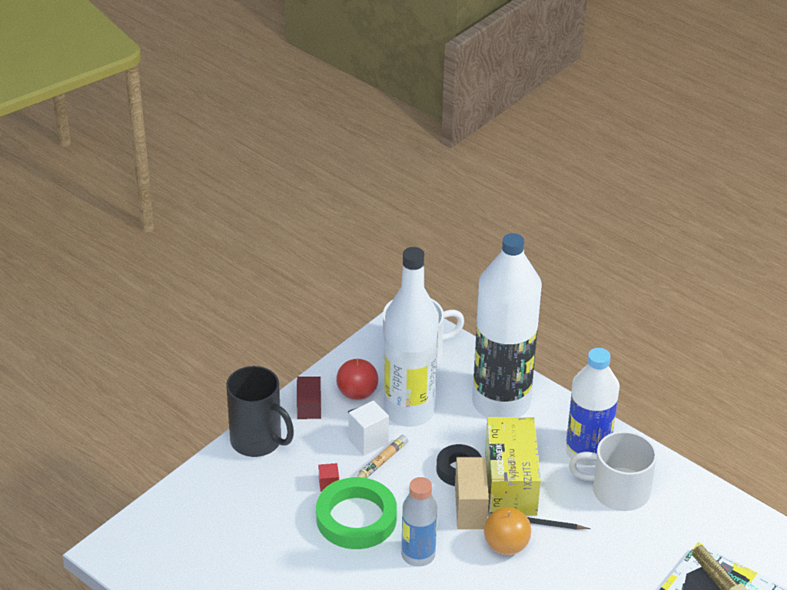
- From the camera's viewpoint, is the bottle at x=419, y=524 closer in than point x=195, y=273?
- Yes.
- how far away is the pencil at x=556, y=524 from the camera in this shot
No need to be exact. Use a full sentence.
- Measured from the camera, the pencil at x=556, y=524 is 2.5 meters away.
- Please report the distance between the lens and the mug at x=620, y=470. No need to be exact. Use a full sentence.
- The picture puts the mug at x=620, y=470 at a depth of 2.6 meters.
